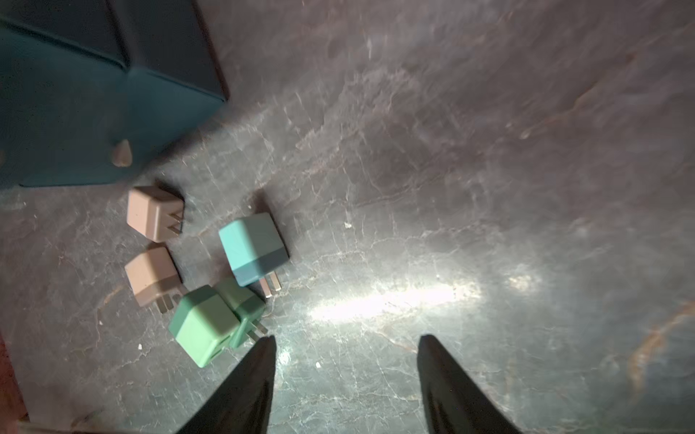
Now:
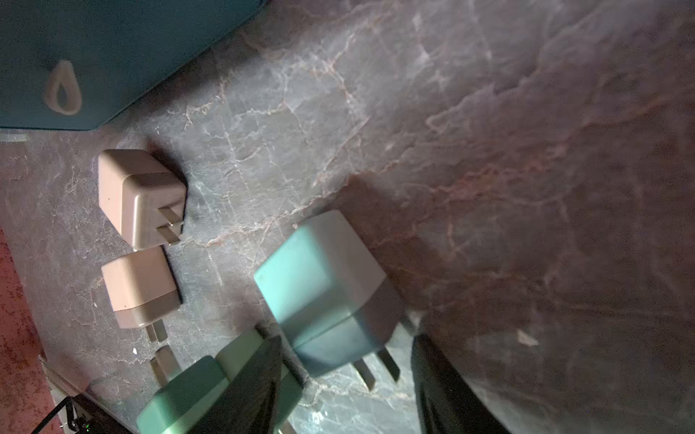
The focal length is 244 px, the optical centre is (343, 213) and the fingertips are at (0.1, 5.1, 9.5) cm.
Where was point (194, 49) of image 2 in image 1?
[188, 127]
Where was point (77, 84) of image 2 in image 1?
[130, 151]
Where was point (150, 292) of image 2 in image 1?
[162, 273]
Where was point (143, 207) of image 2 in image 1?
[161, 213]
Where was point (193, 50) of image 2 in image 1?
[187, 127]
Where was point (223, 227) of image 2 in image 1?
[209, 220]
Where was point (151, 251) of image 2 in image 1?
[160, 250]
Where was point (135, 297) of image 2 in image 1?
[152, 277]
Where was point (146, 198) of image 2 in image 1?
[162, 208]
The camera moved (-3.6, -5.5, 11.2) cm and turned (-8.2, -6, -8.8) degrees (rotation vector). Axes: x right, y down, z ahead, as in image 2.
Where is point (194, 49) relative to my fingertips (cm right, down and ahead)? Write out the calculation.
In image 1: (188, 127)
Lens distortion: small
Without the rotation = (188, 127) rotated by (8.2, 6, 8.8) degrees = (230, 70)
Shift in x = 230 − 194 = 36 px
Pixels from centre = 230 − 343 = -113 px
Depth = (focal length × move right − pixels from centre × move ahead) ÷ shift = (244 × (-3.6) − (-113) × 11.2) ÷ 36 = (-878.4 − (-1265.6)) ÷ 36 = 387.2 ÷ 36 = 10.8 cm
Right of the camera ≈ -6.6 cm
Down from the camera ≈ -6.8 cm
From the fingertips = (right, down, depth) − fingertips = (-6.6, -6.8, 10.8) − (0.1, 5.1, 9.5) = (-6.7, -11.9, 1.3) cm
Would the fingertips close on that exact spot? no
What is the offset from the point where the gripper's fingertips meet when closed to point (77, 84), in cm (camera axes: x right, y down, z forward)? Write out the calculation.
In image 1: (130, 151)
Lens distortion: small
Without the rotation = (130, 151) rotated by (8.2, 6, 8.8) degrees = (175, 89)
Shift in x = 175 − 77 = 98 px
Pixels from centre = 175 − 343 = -168 px
Depth = (focal length × move right − pixels from centre × move ahead) ÷ shift = (244 × (-3.6) − (-168) × 11.2) ÷ 98 = (-878.4 − (-1881.6)) ÷ 98 = 1003.2 ÷ 98 = 10.2 cm
Right of the camera ≈ -11.2 cm
Down from the camera ≈ -5.0 cm
From the fingertips = (right, down, depth) − fingertips = (-11.2, -5.0, 10.2) − (0.1, 5.1, 9.5) = (-11.3, -10.1, 0.7) cm
Would the fingertips close on that exact spot? no
